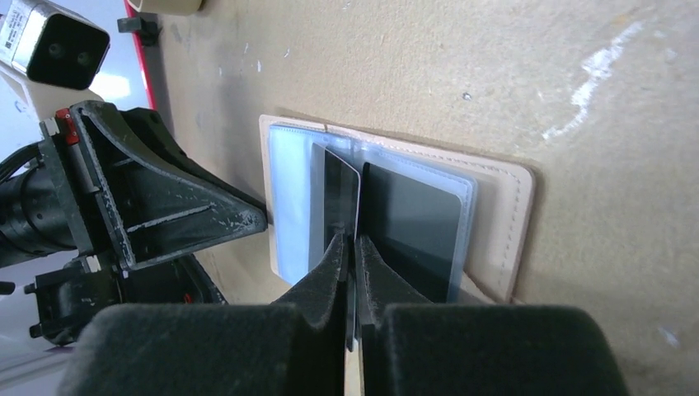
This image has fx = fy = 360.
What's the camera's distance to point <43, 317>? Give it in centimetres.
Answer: 35.7 cm
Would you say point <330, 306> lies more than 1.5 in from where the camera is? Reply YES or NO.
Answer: YES
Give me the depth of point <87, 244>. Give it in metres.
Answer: 0.201 m
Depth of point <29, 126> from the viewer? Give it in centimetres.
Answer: 45.0 cm
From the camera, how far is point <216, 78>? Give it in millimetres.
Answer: 281 mm
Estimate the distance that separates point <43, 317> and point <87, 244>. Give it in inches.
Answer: 9.6 in
